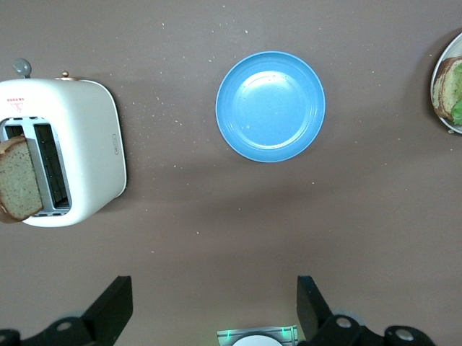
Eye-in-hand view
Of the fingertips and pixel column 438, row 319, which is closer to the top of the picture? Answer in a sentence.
The fingertips are closer to the top edge than pixel column 438, row 319.
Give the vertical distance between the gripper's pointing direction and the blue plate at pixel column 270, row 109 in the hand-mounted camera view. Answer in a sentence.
In the wrist camera image, the vertical offset of the blue plate from the gripper's pointing line is 15.4cm up.
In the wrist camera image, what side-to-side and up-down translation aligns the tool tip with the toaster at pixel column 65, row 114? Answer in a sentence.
The lateral and vertical move bringing the gripper in line with the toaster is 22.6cm to the left and 12.8cm up.
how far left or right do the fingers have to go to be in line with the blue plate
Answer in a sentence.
The lateral offset of the blue plate from the gripper fingertips is 7.9cm to the right.
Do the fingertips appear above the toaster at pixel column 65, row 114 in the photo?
No.
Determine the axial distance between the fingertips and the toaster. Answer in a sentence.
In the pointing direction, the distance still to close between the jaws and the toaster is 23.7cm.
